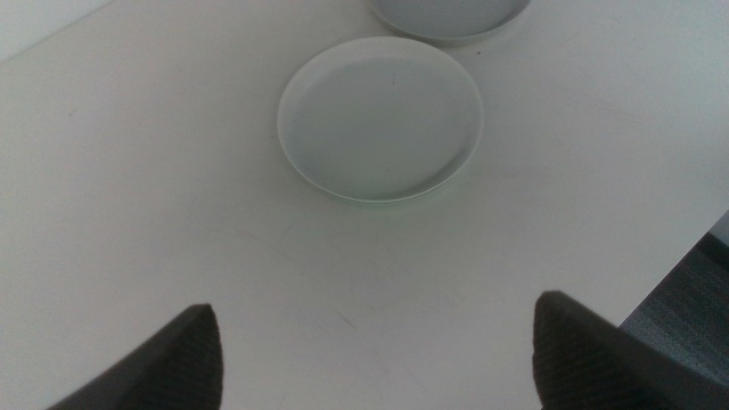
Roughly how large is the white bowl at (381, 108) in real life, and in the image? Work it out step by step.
Real span: about 19.4 cm
Opposite edges: (278, 120), (483, 120)
Span in pixels = 483 - 278 = 205 px
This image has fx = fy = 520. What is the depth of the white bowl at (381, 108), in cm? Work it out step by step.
Depth = focal length * real span / span in pixels = 520 * 19.4 / 205 = 49.2 cm
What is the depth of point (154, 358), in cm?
9.1
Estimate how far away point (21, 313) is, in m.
0.428
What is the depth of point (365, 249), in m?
0.444
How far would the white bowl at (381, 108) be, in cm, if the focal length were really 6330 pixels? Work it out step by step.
Depth = focal length * real span / span in pixels = 6330 * 19.4 / 205 = 599.0 cm
